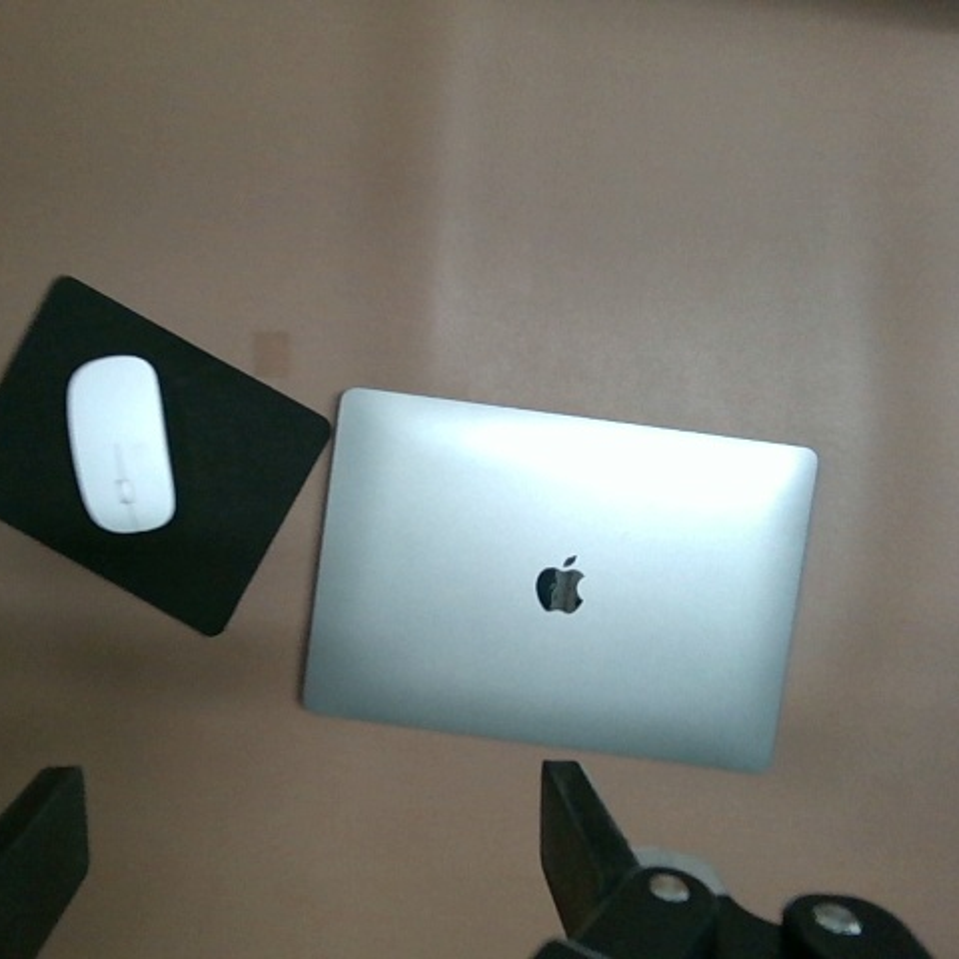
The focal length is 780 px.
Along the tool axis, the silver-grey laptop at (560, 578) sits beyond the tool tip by 0.327 meters.
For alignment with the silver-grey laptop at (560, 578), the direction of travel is right.
